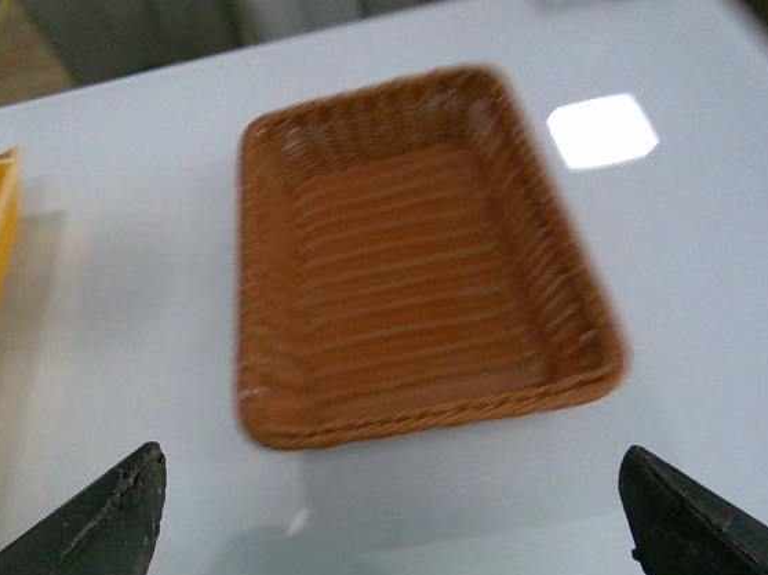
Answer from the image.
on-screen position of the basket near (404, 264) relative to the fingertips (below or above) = Above.
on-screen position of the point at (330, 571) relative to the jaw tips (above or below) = Below.
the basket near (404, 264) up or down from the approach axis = Down.
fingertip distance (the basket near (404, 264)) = 14.7 inches.
